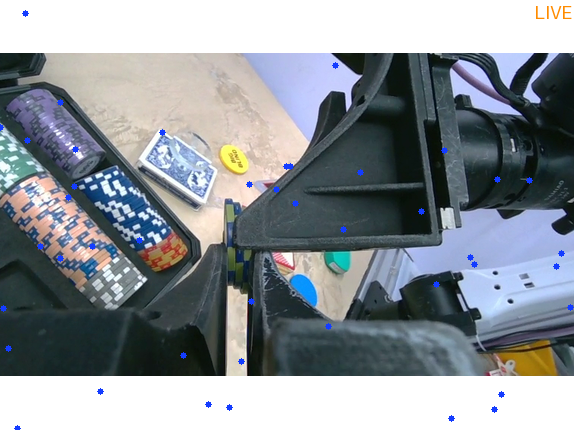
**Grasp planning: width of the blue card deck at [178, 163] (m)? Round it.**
approximately 0.09 m

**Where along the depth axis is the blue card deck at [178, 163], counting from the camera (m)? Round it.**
approximately 0.39 m

